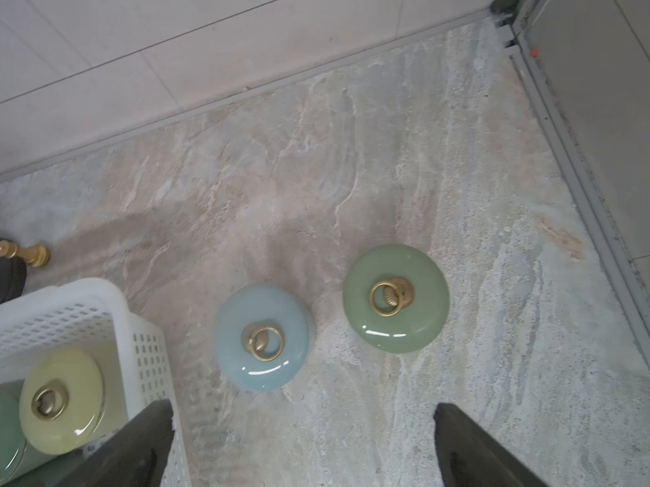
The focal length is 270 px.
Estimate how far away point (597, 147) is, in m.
0.311
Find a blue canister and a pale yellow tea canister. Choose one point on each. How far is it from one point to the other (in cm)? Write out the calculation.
Blue canister: pixel (265, 320), depth ≈ 21.8 cm
Pale yellow tea canister: pixel (70, 404), depth ≈ 22.1 cm
Gap in the image plane ≈ 17.1 cm
Depth gap = 22.1 - 21.8 = 0.3 cm
Straight-line distance = √(gap in the image plane² + depth gap²) = √(17.1² + 0.3²) = 17.1 cm
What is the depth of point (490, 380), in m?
0.268
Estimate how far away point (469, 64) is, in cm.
33.6
